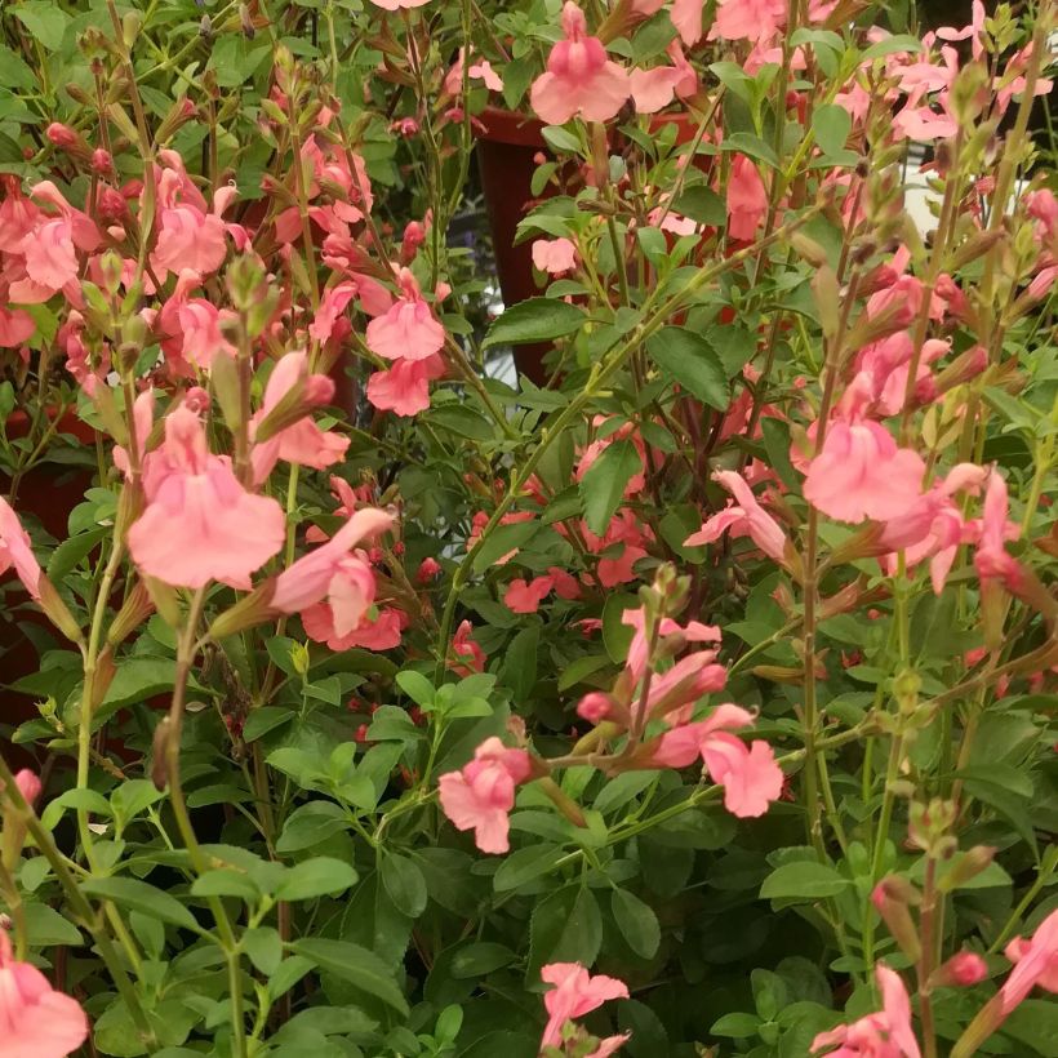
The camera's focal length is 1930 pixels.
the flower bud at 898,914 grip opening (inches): 0.3
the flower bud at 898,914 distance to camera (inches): 13.7
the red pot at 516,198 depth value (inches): 34.1
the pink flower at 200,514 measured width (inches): 1.0
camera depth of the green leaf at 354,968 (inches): 14.4
